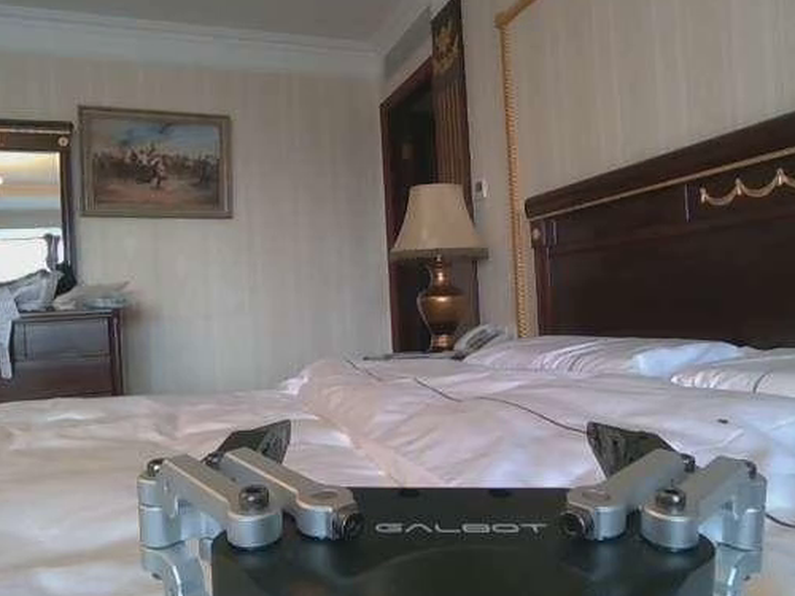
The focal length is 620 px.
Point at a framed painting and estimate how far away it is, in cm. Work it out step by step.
Position in the image: (150, 162)
Edge pixels: (81, 162), (229, 162)
Size in the image = 229 - 81 = 148 px
Real size ≈ 79.6 cm
Distance = focal length * real size / size in the image = 620 * 79.6 / 148 = 333.5 cm
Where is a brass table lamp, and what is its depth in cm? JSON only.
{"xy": [439, 234], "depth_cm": 263.1}
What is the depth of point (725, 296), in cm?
156.4
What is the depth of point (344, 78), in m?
4.01
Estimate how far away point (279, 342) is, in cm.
378.1
